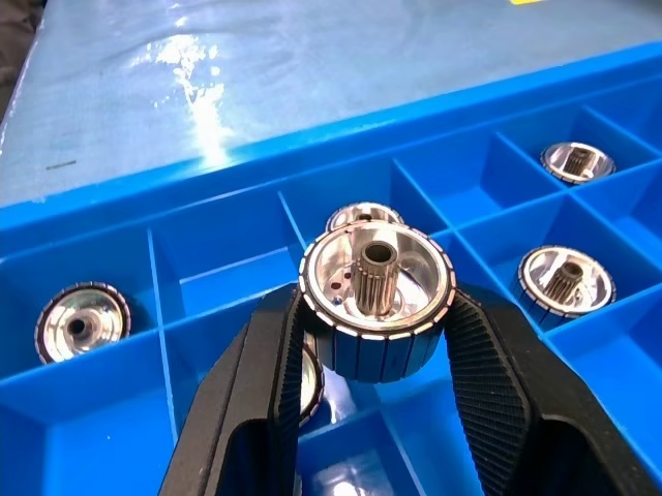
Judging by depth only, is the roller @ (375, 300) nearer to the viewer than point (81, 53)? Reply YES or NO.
YES
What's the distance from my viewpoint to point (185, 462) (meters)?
About 0.055m.
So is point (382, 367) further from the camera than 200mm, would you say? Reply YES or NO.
NO
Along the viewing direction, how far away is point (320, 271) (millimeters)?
Somewhere near 96mm.
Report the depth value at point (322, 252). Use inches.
Somewhere near 3.8in.
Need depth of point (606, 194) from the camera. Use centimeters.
Maybe 18.6cm.
